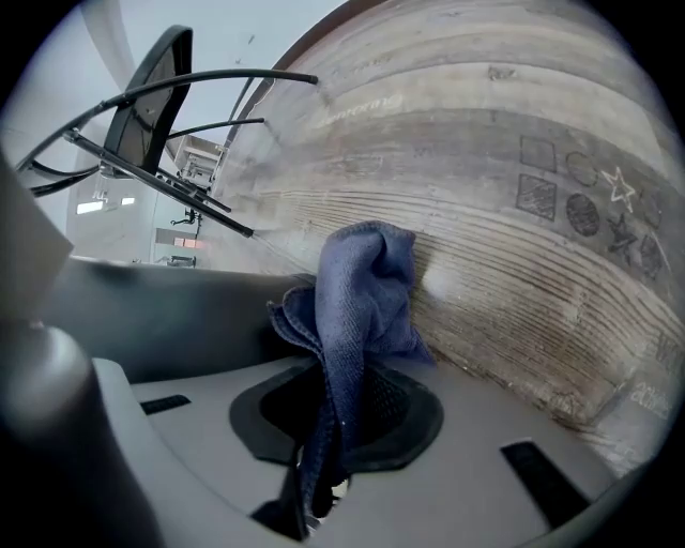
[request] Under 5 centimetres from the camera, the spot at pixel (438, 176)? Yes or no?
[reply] no
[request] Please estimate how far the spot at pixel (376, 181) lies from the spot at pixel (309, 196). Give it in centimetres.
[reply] Roughly 11.0 centimetres.
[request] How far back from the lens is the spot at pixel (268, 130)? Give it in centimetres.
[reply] 45.7 centimetres.
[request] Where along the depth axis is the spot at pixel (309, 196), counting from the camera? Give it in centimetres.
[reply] It's about 22.2 centimetres away.
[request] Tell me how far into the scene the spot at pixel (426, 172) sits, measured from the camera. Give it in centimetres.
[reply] It's roughly 11.6 centimetres from the lens.
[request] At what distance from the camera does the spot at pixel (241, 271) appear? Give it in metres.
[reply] Maybe 0.417 metres.
